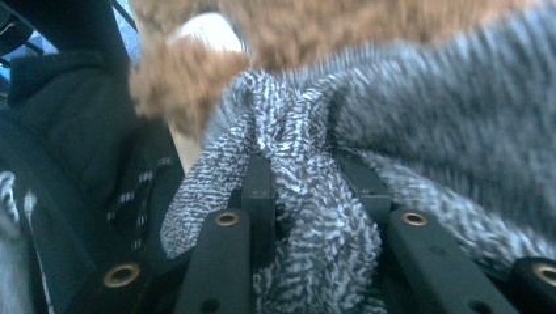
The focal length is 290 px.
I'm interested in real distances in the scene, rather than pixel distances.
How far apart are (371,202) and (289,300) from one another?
3.2 cm

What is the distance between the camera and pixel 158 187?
0.18m

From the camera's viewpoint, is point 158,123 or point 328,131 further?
point 158,123

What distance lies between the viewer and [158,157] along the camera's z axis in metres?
0.19

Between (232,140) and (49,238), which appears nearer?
(232,140)

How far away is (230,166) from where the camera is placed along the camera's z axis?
9.8 centimetres

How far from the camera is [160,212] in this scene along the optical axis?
0.568 feet

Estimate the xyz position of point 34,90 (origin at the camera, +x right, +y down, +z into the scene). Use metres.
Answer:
(-0.192, -0.052, 0.223)

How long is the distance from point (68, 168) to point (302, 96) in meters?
0.17

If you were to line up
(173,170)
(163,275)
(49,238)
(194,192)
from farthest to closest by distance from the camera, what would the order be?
(173,170) → (49,238) → (194,192) → (163,275)

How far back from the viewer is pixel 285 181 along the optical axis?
8.4 centimetres

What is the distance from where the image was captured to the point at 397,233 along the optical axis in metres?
0.07

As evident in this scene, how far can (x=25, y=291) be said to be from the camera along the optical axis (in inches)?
5.25

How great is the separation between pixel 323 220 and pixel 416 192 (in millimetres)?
35

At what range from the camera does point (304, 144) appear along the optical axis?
0.09 meters

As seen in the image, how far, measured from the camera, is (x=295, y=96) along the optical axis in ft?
0.34

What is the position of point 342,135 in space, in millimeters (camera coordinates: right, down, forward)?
(24, -8, 105)

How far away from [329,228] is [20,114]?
25.3 cm

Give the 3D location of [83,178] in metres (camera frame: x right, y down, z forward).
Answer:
(-0.123, 0.014, 0.180)

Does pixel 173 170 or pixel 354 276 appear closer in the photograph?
pixel 354 276

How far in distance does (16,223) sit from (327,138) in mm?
169

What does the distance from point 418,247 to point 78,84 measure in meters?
0.27

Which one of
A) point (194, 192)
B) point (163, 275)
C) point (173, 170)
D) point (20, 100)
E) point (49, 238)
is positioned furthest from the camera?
point (20, 100)
